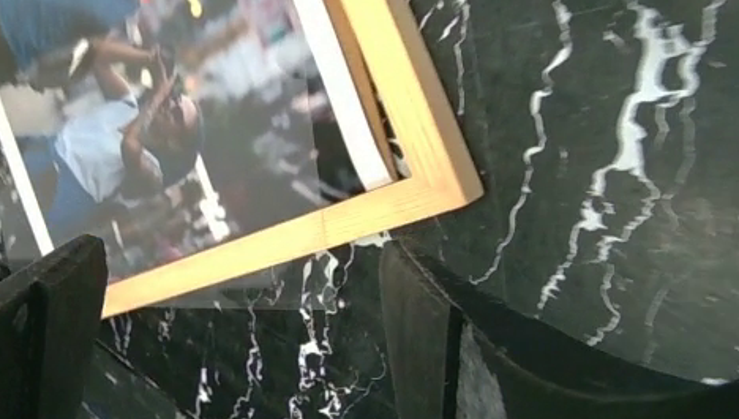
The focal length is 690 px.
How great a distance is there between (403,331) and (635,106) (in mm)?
191

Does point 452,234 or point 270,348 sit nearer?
point 452,234

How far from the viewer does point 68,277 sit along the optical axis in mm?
114

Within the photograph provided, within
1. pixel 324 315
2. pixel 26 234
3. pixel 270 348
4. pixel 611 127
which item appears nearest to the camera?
pixel 611 127

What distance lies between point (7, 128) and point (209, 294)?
0.744ft

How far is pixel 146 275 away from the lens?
1.421ft

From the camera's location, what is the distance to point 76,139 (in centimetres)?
46.0

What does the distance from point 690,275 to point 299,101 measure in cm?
19.2

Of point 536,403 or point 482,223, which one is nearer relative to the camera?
point 536,403

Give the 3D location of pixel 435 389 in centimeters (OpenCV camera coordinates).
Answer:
(0.9, 2.6, 10.3)

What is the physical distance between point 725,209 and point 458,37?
0.406ft

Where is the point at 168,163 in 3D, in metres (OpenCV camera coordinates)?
(-0.128, -0.029, 0.422)

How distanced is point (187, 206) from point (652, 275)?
0.263m

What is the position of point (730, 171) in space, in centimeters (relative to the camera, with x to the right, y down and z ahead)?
(13.0, -1.4, 26.8)

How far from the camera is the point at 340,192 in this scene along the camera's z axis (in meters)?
0.354

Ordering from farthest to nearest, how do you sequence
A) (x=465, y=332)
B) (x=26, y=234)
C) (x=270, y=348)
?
(x=26, y=234)
(x=270, y=348)
(x=465, y=332)

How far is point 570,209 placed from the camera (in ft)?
0.992

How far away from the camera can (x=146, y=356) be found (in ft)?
1.610

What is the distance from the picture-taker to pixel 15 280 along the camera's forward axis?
10.4 cm

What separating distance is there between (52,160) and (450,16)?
12.56 inches

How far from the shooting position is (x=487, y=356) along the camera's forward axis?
0.276 ft

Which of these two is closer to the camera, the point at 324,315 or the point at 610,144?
the point at 610,144

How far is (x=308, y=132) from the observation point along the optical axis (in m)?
0.356
